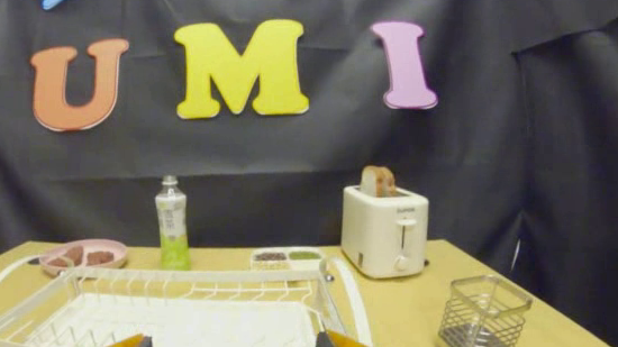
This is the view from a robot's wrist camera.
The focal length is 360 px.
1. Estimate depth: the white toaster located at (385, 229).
25.3 inches
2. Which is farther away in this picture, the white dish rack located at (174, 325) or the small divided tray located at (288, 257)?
the small divided tray
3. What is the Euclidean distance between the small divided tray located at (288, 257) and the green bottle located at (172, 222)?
10.3 inches
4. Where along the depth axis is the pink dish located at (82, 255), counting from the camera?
27.2 inches
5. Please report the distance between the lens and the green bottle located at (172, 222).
26.5 inches
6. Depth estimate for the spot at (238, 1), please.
36.1 inches
